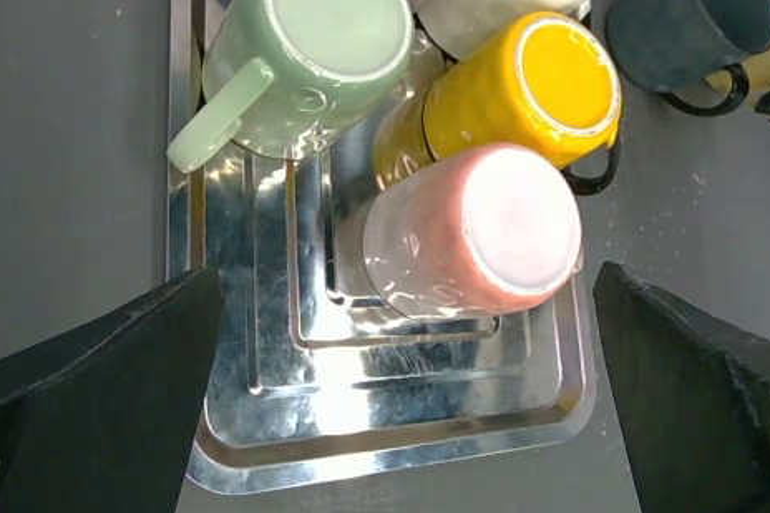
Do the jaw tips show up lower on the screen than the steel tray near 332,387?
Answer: No.
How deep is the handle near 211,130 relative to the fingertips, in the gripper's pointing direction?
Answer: The fingertips would draw even with the handle near 211,130 after a forward move of 125 mm.
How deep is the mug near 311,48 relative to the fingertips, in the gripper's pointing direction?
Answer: The fingertips would draw even with the mug near 311,48 after a forward move of 145 mm.
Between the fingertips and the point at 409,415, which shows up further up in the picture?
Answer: In the picture, the fingertips appear further up.
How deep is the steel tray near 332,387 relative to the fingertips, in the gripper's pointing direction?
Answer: The fingertips would draw even with the steel tray after a forward move of 61 mm.
